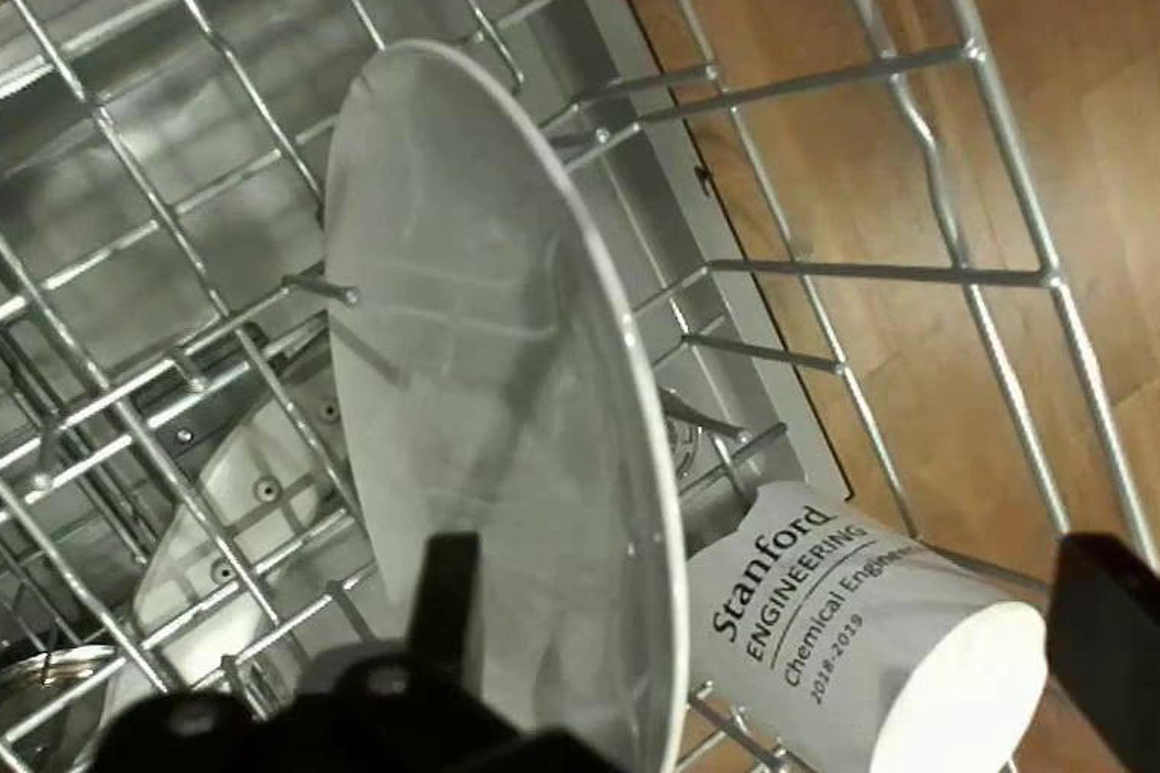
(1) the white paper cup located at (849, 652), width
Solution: It's about 77 mm across.
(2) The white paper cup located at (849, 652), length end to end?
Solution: Around 113 mm long.
